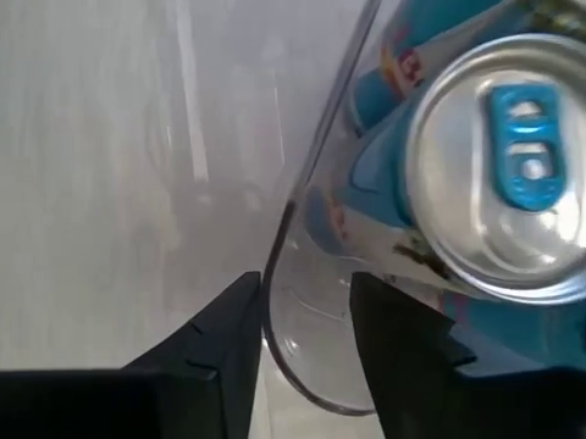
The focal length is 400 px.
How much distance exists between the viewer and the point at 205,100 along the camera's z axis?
0.21 m

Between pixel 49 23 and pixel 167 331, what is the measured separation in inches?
6.79

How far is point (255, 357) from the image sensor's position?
3.51 inches

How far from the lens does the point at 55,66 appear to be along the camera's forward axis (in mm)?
201

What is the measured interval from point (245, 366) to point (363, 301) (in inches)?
1.29

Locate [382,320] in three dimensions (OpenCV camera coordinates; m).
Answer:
(0.019, 0.021, 0.084)

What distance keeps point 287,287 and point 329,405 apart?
0.07m

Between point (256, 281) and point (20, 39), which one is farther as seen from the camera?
point (20, 39)

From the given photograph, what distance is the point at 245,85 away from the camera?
0.21 metres

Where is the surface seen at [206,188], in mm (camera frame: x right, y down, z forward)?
(-46, -16, 208)

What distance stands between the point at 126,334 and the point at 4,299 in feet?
0.21

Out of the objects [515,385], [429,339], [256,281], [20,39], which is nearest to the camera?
[515,385]

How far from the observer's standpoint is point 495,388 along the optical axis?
50 mm

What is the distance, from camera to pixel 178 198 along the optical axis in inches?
8.13

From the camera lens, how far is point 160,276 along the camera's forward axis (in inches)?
8.03

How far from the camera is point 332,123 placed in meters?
0.22

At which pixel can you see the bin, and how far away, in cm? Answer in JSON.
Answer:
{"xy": [298, 264], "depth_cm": 21.3}

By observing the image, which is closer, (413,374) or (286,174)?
(413,374)
